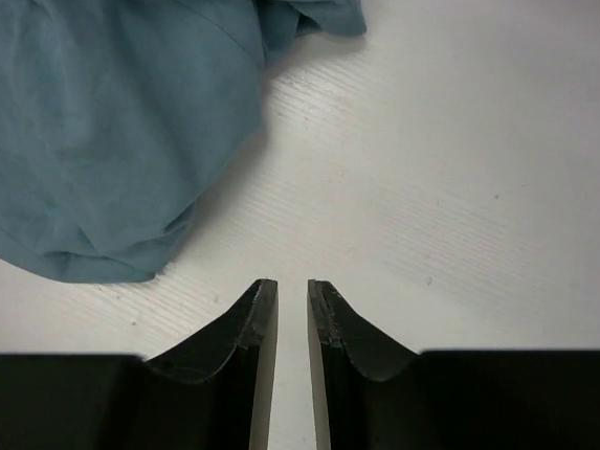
- What's the z-distance of the spot at x=297, y=369 from the camera in centimeters? Use a full sentence.
- The camera sees the spot at x=297, y=369 at a depth of 27.3 cm.
- What depth does the camera see the spot at x=112, y=194 at in centimeters? Use a full sentence.
- Relative to the camera, the spot at x=112, y=194 sits at a depth of 21.9 cm.
- how about the spot at x=402, y=149, is it farther than 11 cm from the camera
- yes
- If I'm looking through this camera, how far away is the spot at x=316, y=187 in centimeters? Use a full sentence.
- The distance from the camera to the spot at x=316, y=187 comes out to 26.8 cm.
- In this image, is the spot at x=230, y=196 over 20 cm away from the camera?
- yes
- Determine the distance from the spot at x=230, y=196 to the spot at x=316, y=187. I need it in centimeters. Use a full sentence.
- A straight line from the spot at x=230, y=196 to the spot at x=316, y=187 would be 5.6 cm long.
